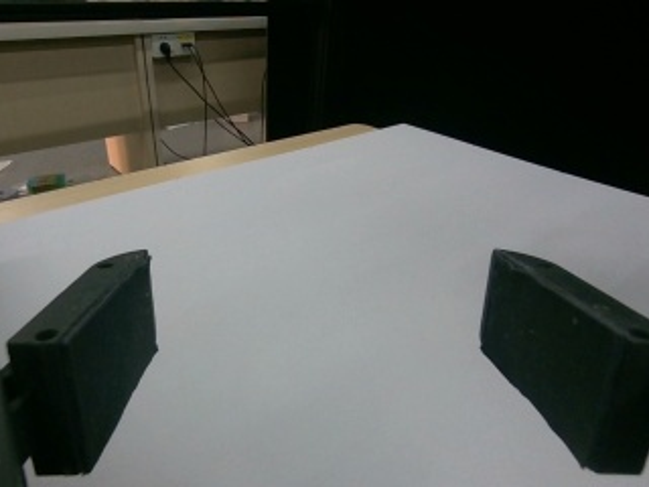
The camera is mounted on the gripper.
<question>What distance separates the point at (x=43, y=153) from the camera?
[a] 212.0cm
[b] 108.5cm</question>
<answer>a</answer>
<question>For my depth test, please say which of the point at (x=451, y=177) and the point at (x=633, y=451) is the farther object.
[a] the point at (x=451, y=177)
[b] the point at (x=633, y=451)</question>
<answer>a</answer>
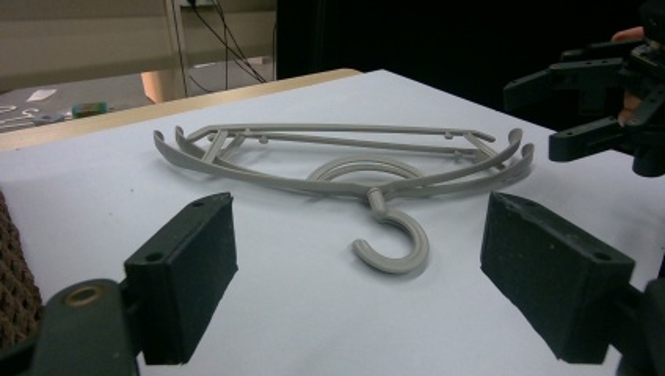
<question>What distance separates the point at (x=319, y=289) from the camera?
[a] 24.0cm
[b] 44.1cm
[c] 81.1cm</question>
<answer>a</answer>
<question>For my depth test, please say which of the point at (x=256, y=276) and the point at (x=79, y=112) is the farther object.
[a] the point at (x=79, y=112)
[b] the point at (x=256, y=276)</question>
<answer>a</answer>
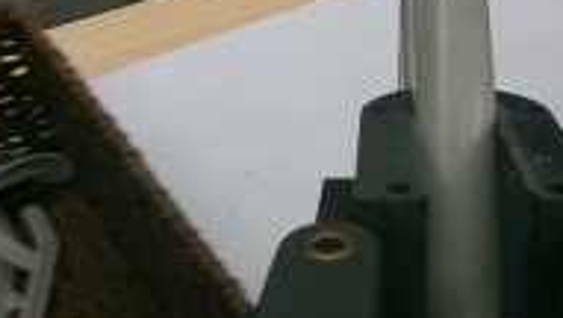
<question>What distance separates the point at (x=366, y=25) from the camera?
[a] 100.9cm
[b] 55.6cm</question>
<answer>b</answer>
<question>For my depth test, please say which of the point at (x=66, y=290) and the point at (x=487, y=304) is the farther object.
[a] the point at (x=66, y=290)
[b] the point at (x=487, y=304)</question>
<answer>a</answer>
